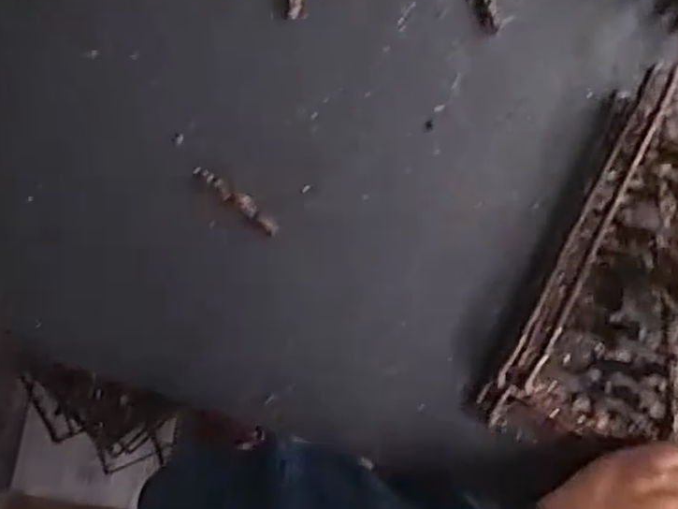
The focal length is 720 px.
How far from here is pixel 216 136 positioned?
0.388m

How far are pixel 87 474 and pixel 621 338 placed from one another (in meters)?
0.772

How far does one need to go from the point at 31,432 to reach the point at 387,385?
0.687 metres

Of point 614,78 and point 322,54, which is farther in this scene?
point 614,78

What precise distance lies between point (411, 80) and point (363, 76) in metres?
0.030

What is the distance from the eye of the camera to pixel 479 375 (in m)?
0.434

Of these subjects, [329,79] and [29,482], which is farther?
[29,482]

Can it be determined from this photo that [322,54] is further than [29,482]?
No

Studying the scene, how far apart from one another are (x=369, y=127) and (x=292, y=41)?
0.217 ft

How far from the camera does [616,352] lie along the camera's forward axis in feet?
1.465

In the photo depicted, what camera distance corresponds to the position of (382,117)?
0.419 m

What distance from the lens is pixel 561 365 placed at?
442 millimetres

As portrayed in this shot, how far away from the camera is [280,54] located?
0.401 metres

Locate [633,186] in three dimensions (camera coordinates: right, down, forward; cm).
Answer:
(18.1, -4.3, 45.1)

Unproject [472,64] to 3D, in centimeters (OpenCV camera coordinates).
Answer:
(8.0, -11.5, 43.1)

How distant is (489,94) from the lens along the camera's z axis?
0.434 m

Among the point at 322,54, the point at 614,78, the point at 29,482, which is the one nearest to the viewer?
the point at 322,54

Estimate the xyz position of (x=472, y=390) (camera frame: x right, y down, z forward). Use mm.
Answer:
(78, 78, 432)

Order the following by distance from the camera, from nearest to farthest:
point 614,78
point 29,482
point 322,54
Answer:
point 322,54
point 614,78
point 29,482

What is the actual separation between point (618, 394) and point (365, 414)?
156mm

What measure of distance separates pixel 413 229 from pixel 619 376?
0.521 feet

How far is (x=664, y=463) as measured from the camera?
0.429m

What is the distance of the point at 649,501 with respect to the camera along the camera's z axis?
41.3 centimetres
